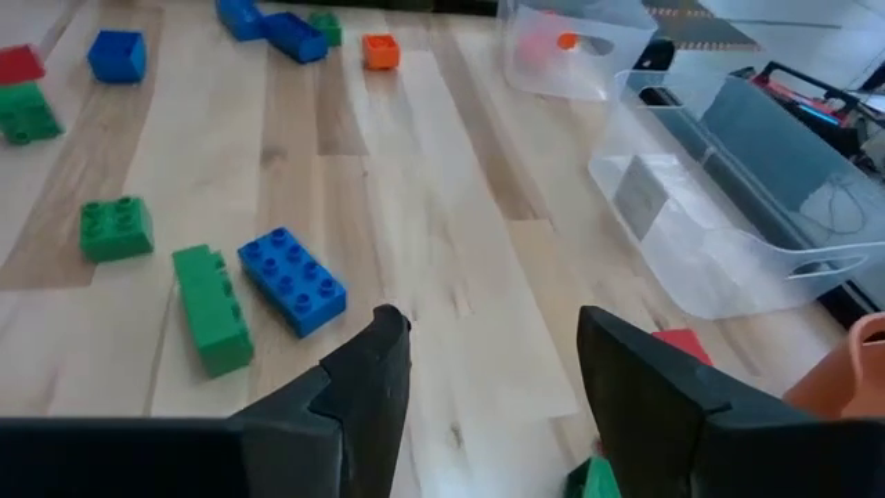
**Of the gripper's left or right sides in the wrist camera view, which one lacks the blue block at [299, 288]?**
right

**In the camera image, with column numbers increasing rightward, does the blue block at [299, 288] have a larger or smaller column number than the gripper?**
smaller

